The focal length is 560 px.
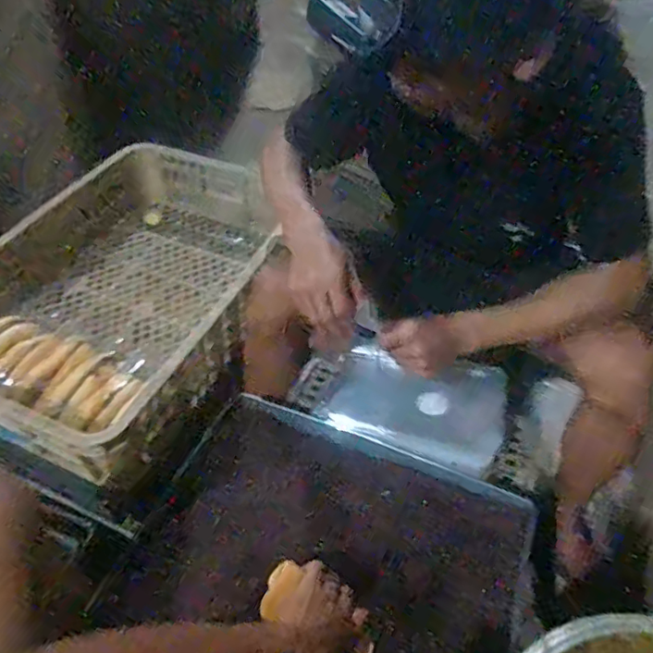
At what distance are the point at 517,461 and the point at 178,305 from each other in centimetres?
65.0

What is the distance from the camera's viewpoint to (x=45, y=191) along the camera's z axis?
103.3 cm

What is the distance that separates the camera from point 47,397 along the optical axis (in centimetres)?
81.6

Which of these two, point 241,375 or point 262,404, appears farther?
point 241,375

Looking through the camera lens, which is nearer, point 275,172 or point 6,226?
point 6,226

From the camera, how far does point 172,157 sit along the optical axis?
3.856 feet

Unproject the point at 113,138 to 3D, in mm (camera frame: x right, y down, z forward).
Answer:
(-415, -366, 1093)

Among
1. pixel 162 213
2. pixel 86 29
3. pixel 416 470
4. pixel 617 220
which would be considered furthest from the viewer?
pixel 162 213

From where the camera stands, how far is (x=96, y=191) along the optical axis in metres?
1.118

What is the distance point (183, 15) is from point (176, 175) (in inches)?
11.92

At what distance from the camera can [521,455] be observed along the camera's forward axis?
0.901 metres

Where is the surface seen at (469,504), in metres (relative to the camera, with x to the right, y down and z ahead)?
(0.209, 0.261, 0.824)

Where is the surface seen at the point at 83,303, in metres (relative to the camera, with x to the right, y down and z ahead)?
(-0.458, -0.043, 1.061)

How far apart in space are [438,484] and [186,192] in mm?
804

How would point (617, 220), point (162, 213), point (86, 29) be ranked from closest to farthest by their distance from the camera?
point (617, 220), point (86, 29), point (162, 213)

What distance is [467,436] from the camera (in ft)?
2.768

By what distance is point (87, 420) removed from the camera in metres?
0.794

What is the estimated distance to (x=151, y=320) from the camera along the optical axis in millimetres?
1033

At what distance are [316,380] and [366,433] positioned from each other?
137 mm

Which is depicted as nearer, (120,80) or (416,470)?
(416,470)

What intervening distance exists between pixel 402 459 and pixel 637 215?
462 millimetres

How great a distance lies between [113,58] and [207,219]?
33.5 centimetres

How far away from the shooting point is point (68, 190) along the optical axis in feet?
3.523
